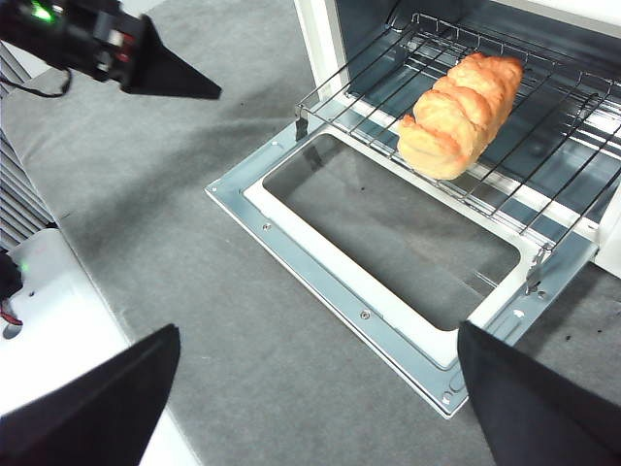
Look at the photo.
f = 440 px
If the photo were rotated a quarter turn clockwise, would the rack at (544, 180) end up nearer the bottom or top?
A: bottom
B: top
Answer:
A
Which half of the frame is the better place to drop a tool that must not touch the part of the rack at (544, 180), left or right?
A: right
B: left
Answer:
B
